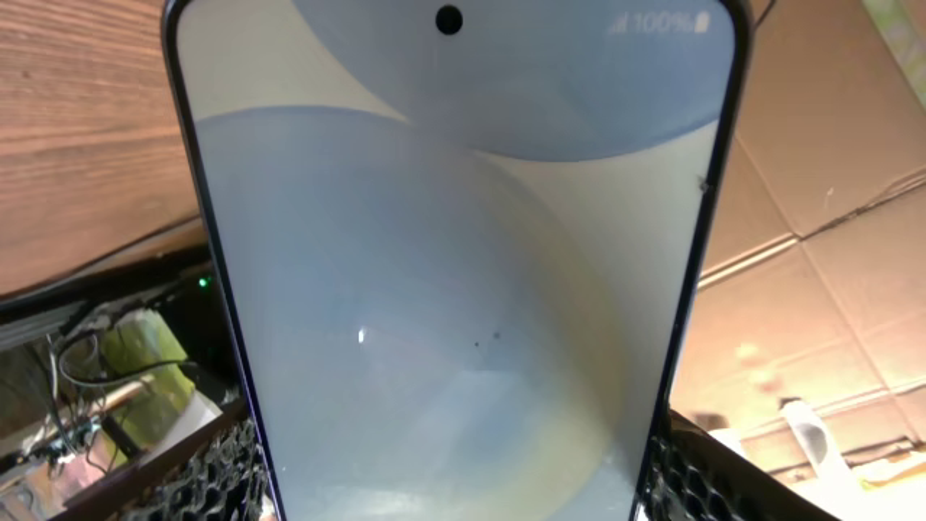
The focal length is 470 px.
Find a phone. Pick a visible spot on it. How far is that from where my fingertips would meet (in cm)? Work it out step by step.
Where the fingertips would meet: pixel (459, 427), depth: about 9.5 cm
Phone: pixel (457, 154), depth: about 6.7 cm
Forward = object depth - fingertip depth = 6.7 - 9.5 = -2.8 cm
Right of the fingertips: about 0.0 cm
Down from the fingertips: about -4.9 cm
Total distance = sqrt(forward^2 + right^2 + down^2) = sqrt((-2.8)^2 + 0.0^2 + (-4.9)^2) = 5.6 cm
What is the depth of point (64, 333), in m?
0.391
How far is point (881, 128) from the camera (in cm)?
69.5
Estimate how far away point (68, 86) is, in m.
0.192
